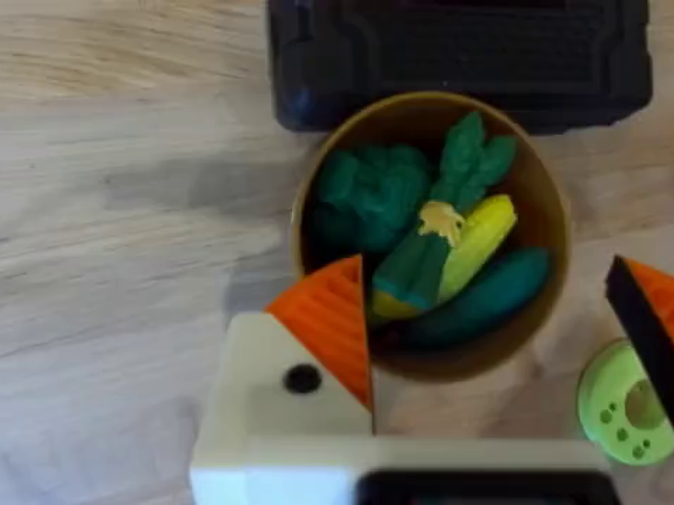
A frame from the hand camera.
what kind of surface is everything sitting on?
it's all on a light wooden surface with visible grain.
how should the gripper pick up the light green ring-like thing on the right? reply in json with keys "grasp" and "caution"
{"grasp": "close the fingers on opposite sides of its outer edge", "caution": "it lies low, so come down gently to avoid hitting the table"}
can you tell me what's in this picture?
a robot gripper with orange finger pads is over a round brown container of toy-like vegetables, with a black case behind it and a light green ring-like object off to the right.
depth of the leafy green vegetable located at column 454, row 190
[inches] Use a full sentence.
Looking through the camera, the leafy green vegetable located at column 454, row 190 is about 9.4 inches away.
